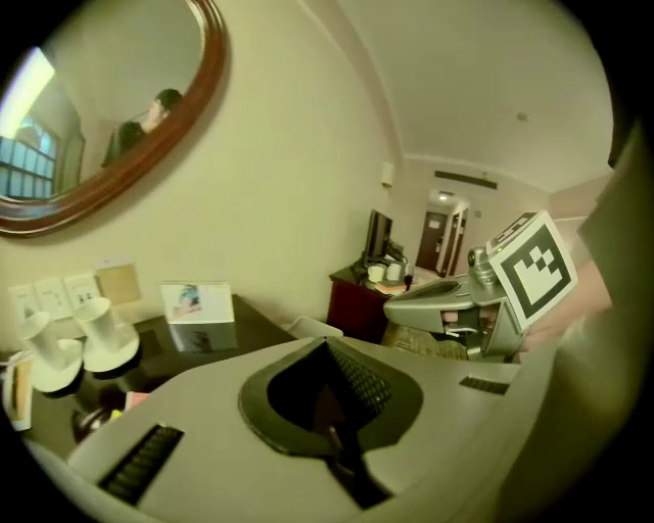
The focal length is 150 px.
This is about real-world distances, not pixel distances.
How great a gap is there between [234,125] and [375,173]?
1486 mm

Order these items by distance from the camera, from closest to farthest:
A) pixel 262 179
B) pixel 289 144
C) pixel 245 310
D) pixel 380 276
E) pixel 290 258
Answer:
pixel 245 310
pixel 262 179
pixel 289 144
pixel 290 258
pixel 380 276

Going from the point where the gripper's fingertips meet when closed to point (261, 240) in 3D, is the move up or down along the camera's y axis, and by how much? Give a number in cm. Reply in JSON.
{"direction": "up", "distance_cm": 11.4}

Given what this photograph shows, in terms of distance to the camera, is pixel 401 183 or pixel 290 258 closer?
pixel 290 258

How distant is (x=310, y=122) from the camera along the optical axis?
575 mm

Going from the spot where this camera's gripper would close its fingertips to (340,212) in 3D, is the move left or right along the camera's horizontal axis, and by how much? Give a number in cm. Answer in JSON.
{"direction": "right", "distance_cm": 10.8}

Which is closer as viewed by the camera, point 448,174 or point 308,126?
point 308,126

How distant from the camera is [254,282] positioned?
0.557m

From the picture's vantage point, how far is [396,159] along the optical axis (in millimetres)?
2365

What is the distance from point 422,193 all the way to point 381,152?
2102 millimetres

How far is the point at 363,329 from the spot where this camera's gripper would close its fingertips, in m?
0.987

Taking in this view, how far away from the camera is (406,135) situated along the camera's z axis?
7.262 ft

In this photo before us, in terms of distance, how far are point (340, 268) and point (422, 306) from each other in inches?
41.60

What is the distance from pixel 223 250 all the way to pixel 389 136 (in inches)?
96.31

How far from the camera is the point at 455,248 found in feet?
10.200

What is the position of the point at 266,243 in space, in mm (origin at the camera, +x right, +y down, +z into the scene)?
(-217, -51, 564)

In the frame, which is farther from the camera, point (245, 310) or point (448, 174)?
point (448, 174)

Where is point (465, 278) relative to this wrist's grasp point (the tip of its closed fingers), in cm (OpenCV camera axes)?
(16.1, -2.8, 3.5)

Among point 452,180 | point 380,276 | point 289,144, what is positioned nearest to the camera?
point 289,144

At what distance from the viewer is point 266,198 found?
1.693ft

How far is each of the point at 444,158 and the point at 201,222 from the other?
4266 millimetres

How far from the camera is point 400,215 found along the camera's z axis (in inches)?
126.12

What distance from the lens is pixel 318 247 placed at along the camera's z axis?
0.870 m

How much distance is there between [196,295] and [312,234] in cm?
58.7

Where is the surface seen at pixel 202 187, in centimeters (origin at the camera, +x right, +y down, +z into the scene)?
(-32.5, -18.8, 33.3)

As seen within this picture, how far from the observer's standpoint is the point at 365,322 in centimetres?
94.7

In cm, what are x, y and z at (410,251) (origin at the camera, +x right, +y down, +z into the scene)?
(195.6, -12.0, 320.6)
